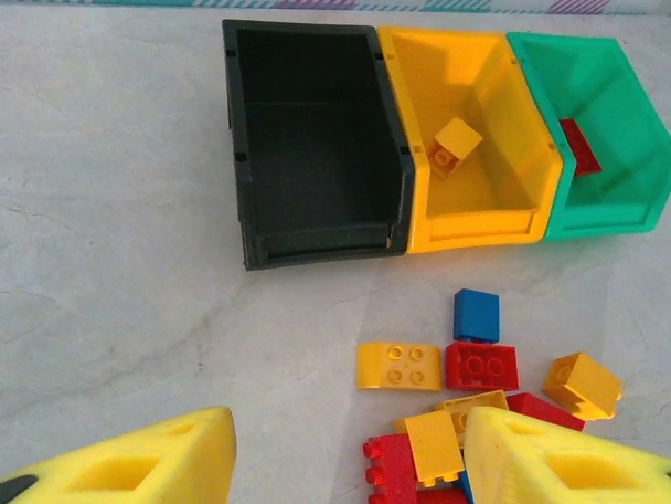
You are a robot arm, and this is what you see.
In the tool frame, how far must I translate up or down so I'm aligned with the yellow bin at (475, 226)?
47 mm down.
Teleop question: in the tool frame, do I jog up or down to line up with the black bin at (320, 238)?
Down.
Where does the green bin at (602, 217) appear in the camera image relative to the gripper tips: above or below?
Above.
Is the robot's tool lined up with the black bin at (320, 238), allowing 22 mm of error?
No.
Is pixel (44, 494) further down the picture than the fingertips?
Yes.
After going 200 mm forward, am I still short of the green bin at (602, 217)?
Yes.
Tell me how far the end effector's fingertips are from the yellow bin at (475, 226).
272 mm.
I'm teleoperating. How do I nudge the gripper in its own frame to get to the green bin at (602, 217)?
219 mm right, then 51 mm down, then 282 mm forward.
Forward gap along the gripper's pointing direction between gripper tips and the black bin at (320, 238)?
222 mm.
